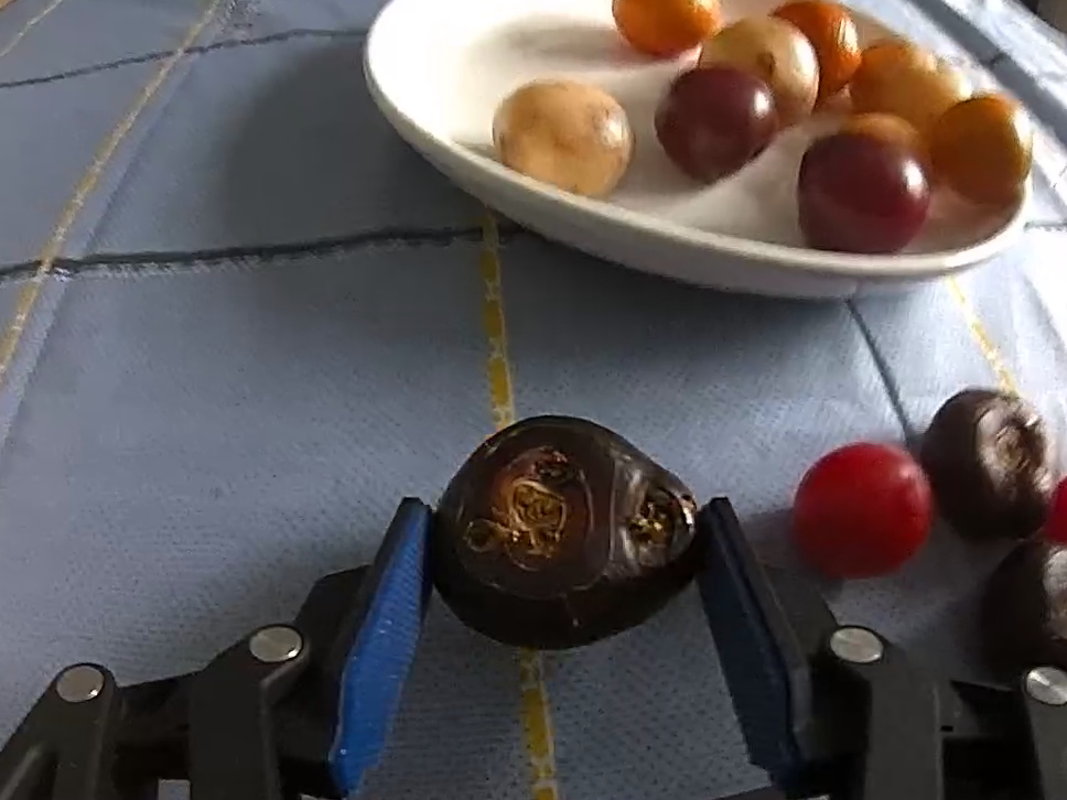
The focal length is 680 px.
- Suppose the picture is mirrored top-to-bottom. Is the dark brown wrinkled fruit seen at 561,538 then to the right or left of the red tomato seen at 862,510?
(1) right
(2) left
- 2
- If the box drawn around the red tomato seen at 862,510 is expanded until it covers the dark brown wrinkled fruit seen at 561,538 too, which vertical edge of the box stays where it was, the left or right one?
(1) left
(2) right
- 2
